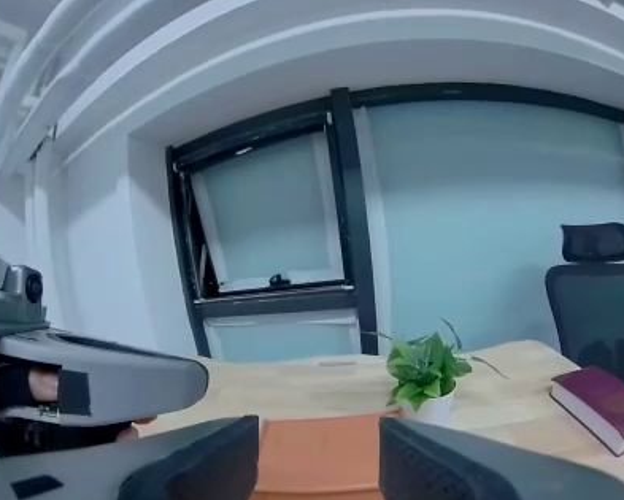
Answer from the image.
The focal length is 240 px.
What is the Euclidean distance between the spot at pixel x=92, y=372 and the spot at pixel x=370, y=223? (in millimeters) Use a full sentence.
The distance separating the spot at pixel x=92, y=372 and the spot at pixel x=370, y=223 is roughly 1060 millimeters.
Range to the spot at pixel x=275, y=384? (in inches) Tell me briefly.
The depth of the spot at pixel x=275, y=384 is 23.9 inches.
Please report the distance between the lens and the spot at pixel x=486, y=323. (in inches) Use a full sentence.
From the viewpoint of this photo, the spot at pixel x=486, y=323 is 36.5 inches away.
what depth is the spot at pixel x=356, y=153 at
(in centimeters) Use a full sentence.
The distance between the lens and the spot at pixel x=356, y=153 is 97.5 centimeters.
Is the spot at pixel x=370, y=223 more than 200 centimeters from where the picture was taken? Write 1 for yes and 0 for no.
0
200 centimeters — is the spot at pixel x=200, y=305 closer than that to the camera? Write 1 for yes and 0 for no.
1
